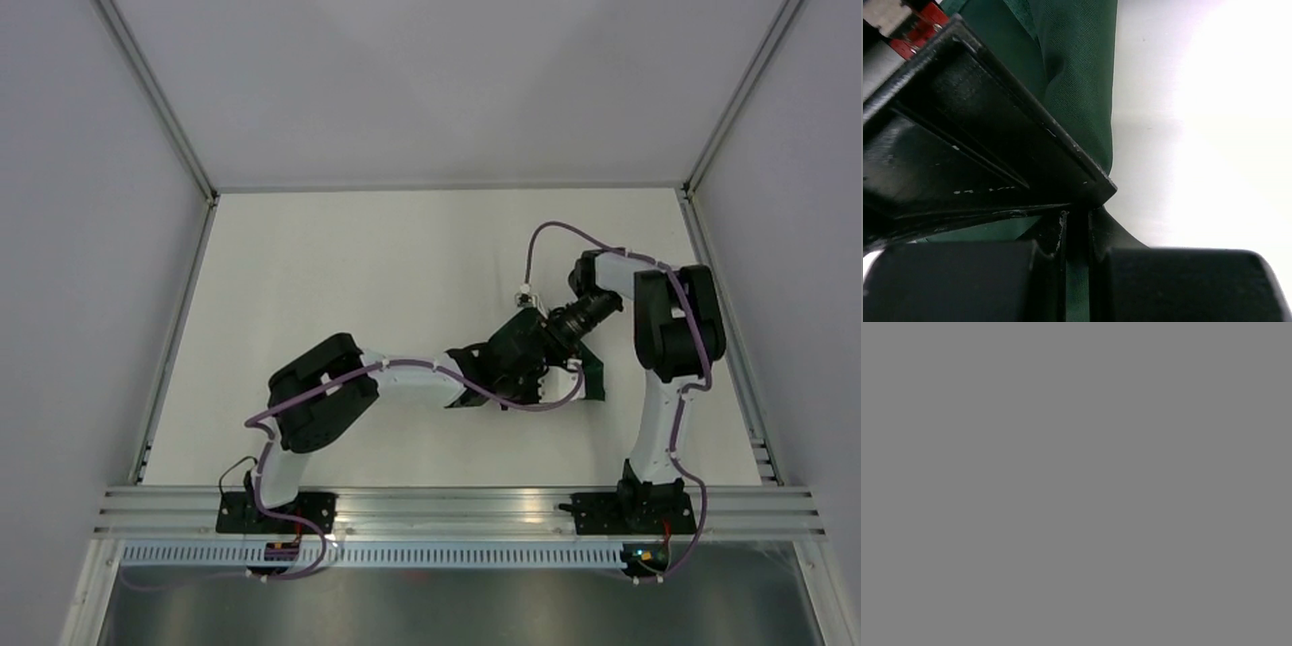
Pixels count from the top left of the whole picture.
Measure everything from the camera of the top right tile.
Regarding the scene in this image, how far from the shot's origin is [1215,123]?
0.434ft

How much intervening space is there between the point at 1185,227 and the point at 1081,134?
7.7 centimetres

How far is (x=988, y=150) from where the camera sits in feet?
0.26

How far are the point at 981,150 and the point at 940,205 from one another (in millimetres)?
23

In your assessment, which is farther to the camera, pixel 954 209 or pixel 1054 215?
pixel 1054 215

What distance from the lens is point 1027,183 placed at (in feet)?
0.30

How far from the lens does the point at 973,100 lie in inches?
2.76

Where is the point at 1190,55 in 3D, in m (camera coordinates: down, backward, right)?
(-0.054, -0.132, 0.056)

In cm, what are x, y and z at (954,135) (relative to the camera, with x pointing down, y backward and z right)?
(-0.7, -7.4, -3.6)

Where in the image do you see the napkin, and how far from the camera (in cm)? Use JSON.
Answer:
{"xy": [1081, 80], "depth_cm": 12.4}

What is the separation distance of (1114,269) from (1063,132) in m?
0.06

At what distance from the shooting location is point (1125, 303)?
30 mm

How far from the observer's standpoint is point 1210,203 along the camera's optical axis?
0.14 m

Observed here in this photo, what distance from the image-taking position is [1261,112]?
125 millimetres

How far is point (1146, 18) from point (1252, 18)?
49 millimetres

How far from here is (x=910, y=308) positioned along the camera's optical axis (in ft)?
0.10

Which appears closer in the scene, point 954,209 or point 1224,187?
point 954,209

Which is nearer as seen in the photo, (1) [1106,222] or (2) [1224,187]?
(1) [1106,222]
